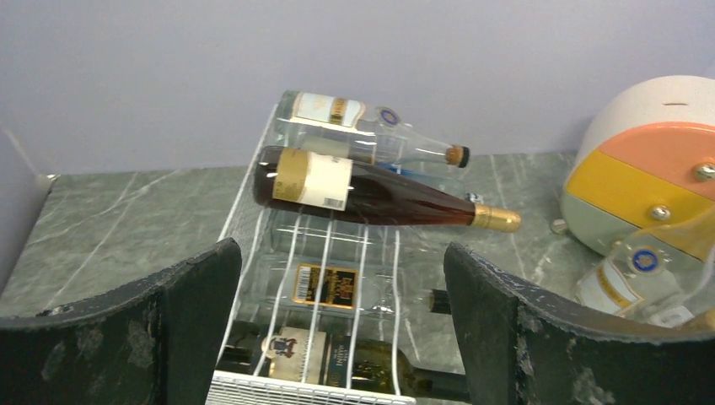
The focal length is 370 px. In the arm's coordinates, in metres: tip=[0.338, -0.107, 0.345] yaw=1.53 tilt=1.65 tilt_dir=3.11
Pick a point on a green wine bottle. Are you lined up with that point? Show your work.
Green wine bottle: at (423, 383)
Spot straight below the gripper: (321, 390)
Error right in the picture ≈ 0.110 m
Error up in the picture ≈ 0.037 m
Picture right, in the arm's axes = (cos(yaw), sin(yaw)) = (cos(1.53), sin(1.53)) = (0.041, 0.999)
Picture up, in the arm's axes = (-sin(yaw), cos(yaw)) = (-0.999, 0.041)
Move = error right · picture right + error up · picture up = 0.110 · (0.041, 0.999) + 0.037 · (-0.999, 0.041) = (-0.032, 0.111) m
Goal = tip + move = (0.338, -0.107) + (-0.032, 0.111) = (0.306, 0.004) m
Distance to move = √((-0.032)² + 0.111²) = 0.116 m
Lined up (within 0.02 m)? 0.116 ≥ 0.02, so no
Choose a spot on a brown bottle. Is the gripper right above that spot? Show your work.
Brown bottle: at (316, 185)
Spot straight below the gripper: (321, 390)
Error right in the picture ≈ -0.021 m
Error up in the picture ≈ 0.204 m
Picture right, in the arm's axes = (cos(yaw), sin(yaw)) = (cos(1.53), sin(1.53)) = (0.041, 0.999)
Picture up, in the arm's axes = (-sin(yaw), cos(yaw)) = (-0.999, 0.041)
Move = error right · picture right + error up · picture up = -0.021 · (0.041, 0.999) + 0.204 · (-0.999, 0.041) = (-0.205, -0.013) m
Goal = tip + move = (0.338, -0.107) + (-0.205, -0.013) = (0.133, -0.120) m
Distance to move = √((-0.205)² + (-0.013)²) = 0.205 m
Lined up (within 0.02 m)? 0.205 ≥ 0.02, so no
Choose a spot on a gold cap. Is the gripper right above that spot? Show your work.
Gold cap: at (500, 219)
Spot straight below the gripper: (321, 390)
Error right in the picture ≈ 0.205 m
Error up in the picture ≈ 0.206 m
Picture right, in the arm's axes = (cos(yaw), sin(yaw)) = (cos(1.53), sin(1.53)) = (0.041, 0.999)
Picture up, in the arm's axes = (-sin(yaw), cos(yaw)) = (-0.999, 0.041)
Move = error right · picture right + error up · picture up = 0.205 · (0.041, 0.999) + 0.206 · (-0.999, 0.041) = (-0.197, 0.213) m
Goal = tip + move = (0.338, -0.107) + (-0.197, 0.213) = (0.141, 0.106) m
Distance to move = √((-0.197)² + 0.213²) = 0.290 m
Lined up (within 0.02 m)? 0.290 ≥ 0.02, so no
